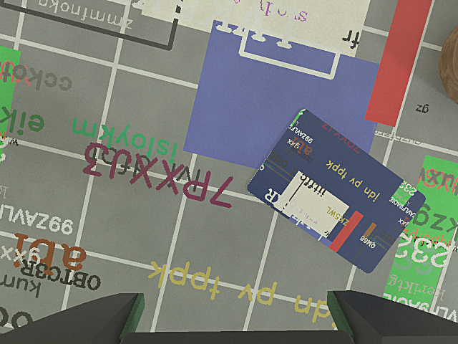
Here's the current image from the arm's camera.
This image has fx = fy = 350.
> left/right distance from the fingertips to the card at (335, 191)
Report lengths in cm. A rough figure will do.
6 cm right
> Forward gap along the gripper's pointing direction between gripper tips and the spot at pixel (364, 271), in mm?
approx. 46 mm
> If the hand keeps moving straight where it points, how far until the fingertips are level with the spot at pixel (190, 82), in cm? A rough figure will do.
approx. 6 cm
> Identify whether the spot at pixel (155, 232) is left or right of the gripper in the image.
left
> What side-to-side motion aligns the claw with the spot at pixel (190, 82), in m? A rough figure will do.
0.02 m left
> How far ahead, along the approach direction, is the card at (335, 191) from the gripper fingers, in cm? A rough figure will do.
approx. 5 cm
